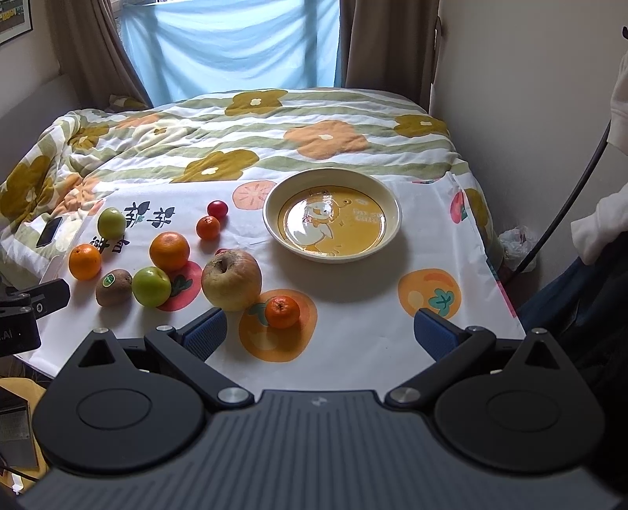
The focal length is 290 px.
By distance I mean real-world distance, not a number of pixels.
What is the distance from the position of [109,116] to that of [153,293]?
1452mm

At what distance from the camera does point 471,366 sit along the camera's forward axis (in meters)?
0.07

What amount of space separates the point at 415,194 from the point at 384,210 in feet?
0.29

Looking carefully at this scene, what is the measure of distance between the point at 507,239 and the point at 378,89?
1.09m

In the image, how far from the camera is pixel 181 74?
1411 millimetres

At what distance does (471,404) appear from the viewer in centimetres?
4.9

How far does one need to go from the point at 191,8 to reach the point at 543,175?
182.0 cm

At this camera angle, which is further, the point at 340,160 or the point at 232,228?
the point at 340,160

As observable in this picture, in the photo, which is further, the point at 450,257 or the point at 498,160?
the point at 498,160

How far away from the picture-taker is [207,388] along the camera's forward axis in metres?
0.06

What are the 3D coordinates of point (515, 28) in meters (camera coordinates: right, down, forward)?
(0.667, -0.715, 0.609)

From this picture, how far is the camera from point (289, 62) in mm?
1453

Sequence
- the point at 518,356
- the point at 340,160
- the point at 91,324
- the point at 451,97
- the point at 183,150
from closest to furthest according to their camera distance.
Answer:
the point at 518,356 → the point at 91,324 → the point at 340,160 → the point at 183,150 → the point at 451,97

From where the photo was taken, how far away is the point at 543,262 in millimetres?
684

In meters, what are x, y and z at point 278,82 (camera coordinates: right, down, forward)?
(-0.225, -0.930, 1.532)

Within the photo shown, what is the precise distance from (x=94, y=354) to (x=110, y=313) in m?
0.35

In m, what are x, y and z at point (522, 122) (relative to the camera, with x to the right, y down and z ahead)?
(0.675, -0.391, 0.733)

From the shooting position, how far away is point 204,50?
1328mm

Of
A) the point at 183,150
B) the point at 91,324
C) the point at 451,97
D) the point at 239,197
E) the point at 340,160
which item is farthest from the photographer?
the point at 451,97

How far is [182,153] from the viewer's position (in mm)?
965

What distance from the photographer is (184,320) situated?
32.9cm

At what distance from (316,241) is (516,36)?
97.9cm

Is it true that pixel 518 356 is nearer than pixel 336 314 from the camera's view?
Yes
